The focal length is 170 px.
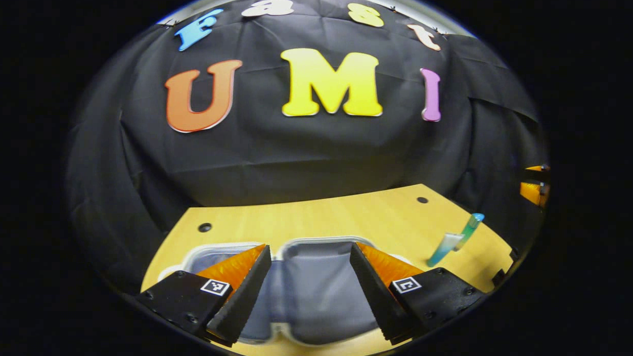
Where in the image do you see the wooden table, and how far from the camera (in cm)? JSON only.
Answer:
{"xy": [344, 217], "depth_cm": 49.4}

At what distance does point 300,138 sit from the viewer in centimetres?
47.6

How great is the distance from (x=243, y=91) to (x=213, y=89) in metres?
0.105

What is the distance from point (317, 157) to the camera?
515 millimetres

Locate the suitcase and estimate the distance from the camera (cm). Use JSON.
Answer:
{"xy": [313, 291], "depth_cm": 23.8}

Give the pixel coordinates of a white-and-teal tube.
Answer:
(443, 246)

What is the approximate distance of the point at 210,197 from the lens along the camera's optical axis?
19.37 inches

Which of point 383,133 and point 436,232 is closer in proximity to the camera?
point 436,232

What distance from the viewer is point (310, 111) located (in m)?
0.446

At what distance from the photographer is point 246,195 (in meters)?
0.523

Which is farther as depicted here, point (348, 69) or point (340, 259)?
point (348, 69)

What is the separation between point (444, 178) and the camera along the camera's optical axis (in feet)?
2.192

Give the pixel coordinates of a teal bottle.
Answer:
(470, 228)

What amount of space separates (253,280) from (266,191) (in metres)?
0.466

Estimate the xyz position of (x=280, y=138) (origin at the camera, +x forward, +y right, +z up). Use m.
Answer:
(0.465, -0.106, 0.135)

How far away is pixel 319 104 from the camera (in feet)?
1.459

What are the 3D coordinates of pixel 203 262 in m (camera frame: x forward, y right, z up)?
(0.235, -0.238, -0.206)

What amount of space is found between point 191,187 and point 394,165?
0.781m

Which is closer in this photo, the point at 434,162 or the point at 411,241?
the point at 411,241

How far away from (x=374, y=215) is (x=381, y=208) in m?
0.057

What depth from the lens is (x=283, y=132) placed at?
458 millimetres
